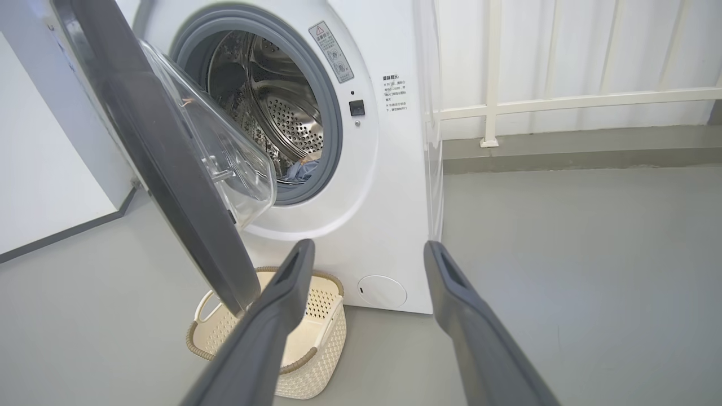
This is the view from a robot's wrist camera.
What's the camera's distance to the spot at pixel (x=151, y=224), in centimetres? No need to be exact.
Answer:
119 cm
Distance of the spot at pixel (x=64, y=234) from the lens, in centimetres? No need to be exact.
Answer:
124 cm
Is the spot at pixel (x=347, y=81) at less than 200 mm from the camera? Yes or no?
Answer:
no
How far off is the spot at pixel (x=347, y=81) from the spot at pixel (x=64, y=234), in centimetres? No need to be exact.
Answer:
166 cm
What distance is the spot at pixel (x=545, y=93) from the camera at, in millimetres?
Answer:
942 mm
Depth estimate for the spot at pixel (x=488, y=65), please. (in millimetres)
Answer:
910 mm
